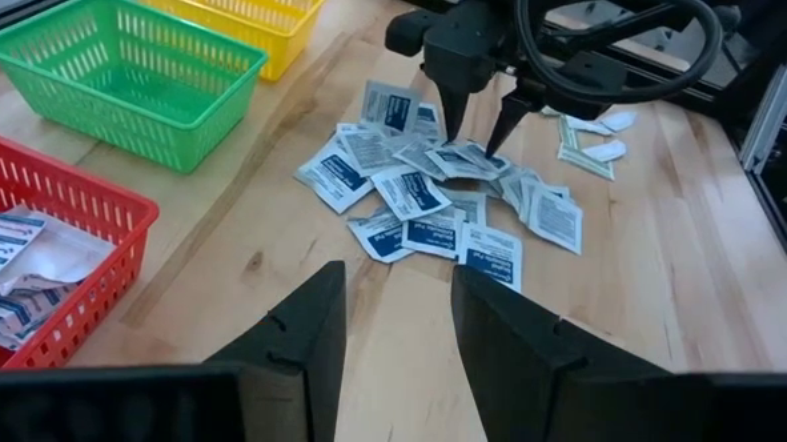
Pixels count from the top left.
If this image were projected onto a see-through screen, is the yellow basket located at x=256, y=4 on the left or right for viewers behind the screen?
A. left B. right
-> B.
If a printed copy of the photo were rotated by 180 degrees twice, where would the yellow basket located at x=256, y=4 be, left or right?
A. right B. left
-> B.
